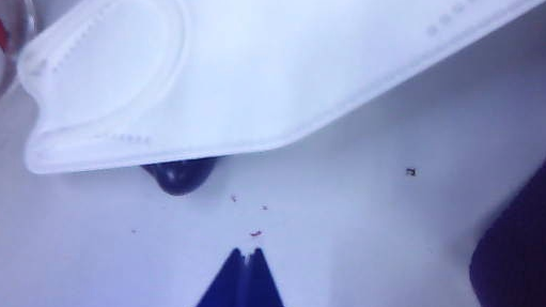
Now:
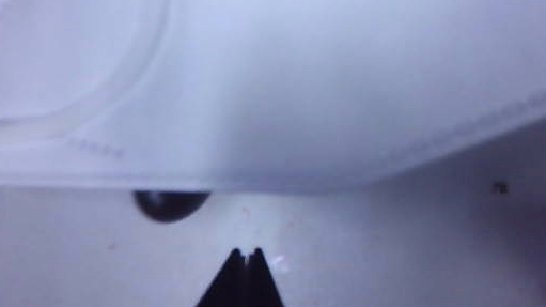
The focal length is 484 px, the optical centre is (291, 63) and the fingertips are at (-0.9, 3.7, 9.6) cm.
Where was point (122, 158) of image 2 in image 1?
[150, 142]
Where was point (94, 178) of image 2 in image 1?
[130, 158]
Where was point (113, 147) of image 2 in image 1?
[144, 135]
